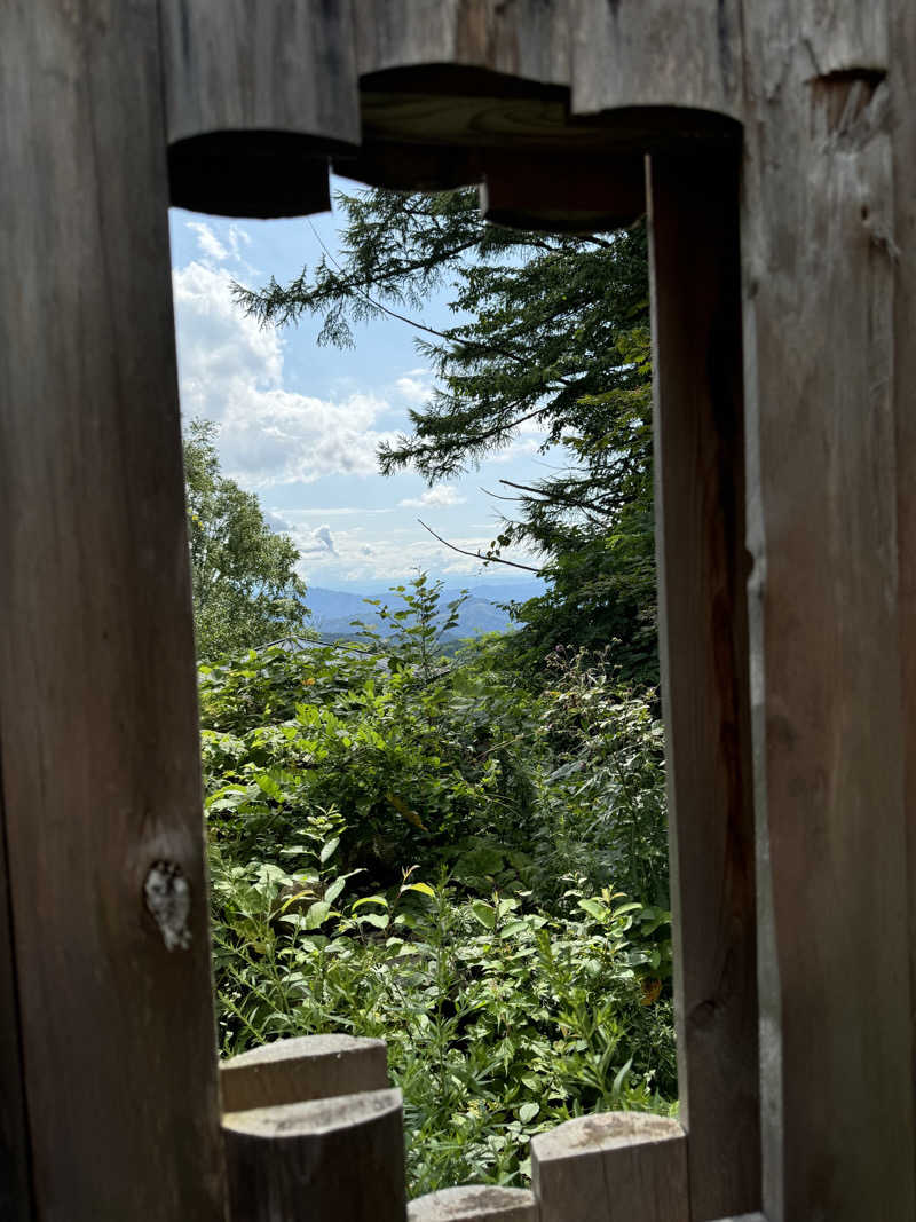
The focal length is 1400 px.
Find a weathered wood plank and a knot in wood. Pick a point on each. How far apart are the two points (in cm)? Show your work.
Weathered wood plank: at (303, 1071), depth ≈ 77.6 cm
Knot in wood: at (168, 904), depth ≈ 68.0 cm
Gap in the image plane ≈ 12.5 cm
Depth gap = 77.6 - 68.0 = 9.6 cm
Distance = √(gap in the image plane² + depth gap²) = √(12.5² + 9.6²) = 15.8 cm
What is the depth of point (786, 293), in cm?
74.5
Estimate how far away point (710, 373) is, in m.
0.86
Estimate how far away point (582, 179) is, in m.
0.88
